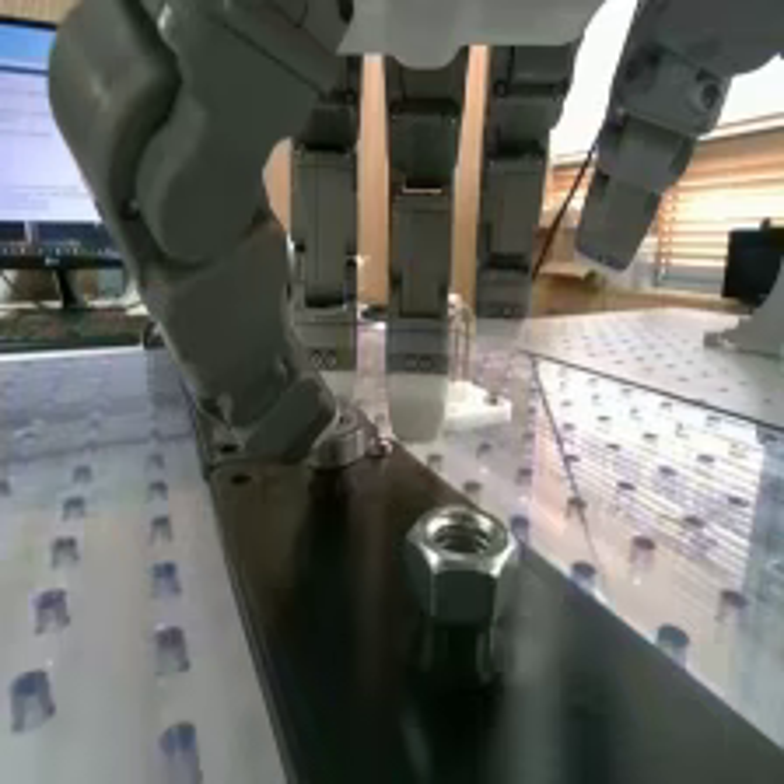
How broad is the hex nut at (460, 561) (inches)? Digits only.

0.8

